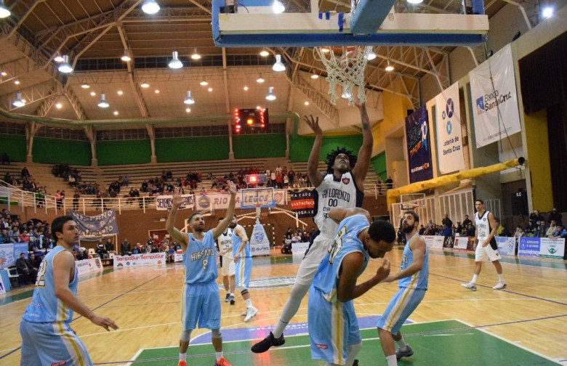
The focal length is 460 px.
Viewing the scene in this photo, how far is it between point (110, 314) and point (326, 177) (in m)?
7.18

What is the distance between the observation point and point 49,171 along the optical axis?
35344 millimetres

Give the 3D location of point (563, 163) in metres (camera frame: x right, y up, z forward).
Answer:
(11.32, 0.81, 18.45)

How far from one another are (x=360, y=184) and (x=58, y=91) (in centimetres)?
3078

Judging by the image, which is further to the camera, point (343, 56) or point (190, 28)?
point (190, 28)

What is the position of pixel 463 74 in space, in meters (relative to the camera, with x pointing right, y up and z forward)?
(9.98, 6.03, 25.34)

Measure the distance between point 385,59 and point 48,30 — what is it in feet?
62.6

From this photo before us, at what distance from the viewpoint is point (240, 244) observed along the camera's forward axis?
9508 millimetres

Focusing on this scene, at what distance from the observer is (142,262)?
25156 millimetres

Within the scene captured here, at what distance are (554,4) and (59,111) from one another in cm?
3304

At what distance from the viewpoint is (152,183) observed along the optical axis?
35312 millimetres

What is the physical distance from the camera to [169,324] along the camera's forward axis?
816 centimetres

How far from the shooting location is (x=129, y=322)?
8672 mm

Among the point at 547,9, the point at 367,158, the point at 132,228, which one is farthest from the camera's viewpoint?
the point at 132,228

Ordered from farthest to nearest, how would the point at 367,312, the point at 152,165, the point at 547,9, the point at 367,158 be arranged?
the point at 152,165
the point at 547,9
the point at 367,312
the point at 367,158

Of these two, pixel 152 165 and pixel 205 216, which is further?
pixel 152 165

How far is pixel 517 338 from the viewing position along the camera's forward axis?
573 cm

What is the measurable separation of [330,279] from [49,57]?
1132 inches

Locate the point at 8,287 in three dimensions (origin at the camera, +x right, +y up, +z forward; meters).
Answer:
(-8.89, -3.39, 14.76)

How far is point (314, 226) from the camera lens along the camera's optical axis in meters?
31.9

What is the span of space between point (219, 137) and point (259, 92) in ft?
22.3

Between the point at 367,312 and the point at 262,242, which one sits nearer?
the point at 367,312

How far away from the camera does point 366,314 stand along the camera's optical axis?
26.5 feet
